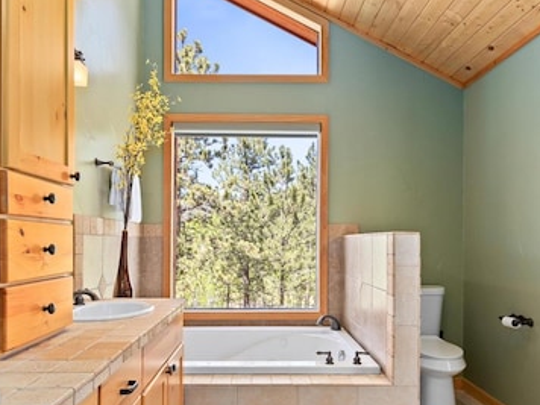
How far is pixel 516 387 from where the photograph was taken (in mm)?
2675

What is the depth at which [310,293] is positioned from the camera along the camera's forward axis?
11.2 ft

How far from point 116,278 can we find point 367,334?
1548 mm

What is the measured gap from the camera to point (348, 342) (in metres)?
2.84

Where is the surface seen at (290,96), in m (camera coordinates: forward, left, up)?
(3.51, -0.15, 0.80)

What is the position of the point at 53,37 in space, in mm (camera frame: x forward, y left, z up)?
(1349, 629, 476)

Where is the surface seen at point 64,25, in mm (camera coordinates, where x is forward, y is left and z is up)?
(1429, 632, 540)

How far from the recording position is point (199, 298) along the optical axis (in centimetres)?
338

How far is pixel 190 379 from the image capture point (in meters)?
2.17

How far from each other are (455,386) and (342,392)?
1.64 metres

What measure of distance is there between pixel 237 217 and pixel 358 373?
1.58 m

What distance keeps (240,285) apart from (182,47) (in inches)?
73.8

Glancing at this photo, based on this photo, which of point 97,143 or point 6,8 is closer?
point 6,8

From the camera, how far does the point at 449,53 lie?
332 centimetres

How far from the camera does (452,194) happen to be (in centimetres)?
354

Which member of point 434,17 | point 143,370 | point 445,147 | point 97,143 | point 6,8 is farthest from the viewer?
point 445,147

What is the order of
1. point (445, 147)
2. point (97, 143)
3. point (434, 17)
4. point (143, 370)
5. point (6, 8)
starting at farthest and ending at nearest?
point (445, 147), point (434, 17), point (97, 143), point (143, 370), point (6, 8)

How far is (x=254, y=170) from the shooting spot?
11.5 feet

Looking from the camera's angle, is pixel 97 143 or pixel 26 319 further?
pixel 97 143

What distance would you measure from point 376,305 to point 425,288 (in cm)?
95

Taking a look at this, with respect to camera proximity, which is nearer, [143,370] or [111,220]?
[143,370]

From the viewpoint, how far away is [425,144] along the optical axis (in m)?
3.55

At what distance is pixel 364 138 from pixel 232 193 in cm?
110
